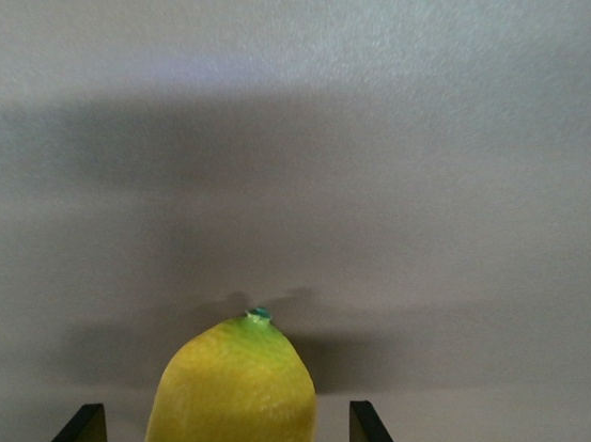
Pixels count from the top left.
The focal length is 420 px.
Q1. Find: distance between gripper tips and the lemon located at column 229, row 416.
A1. 34 millimetres

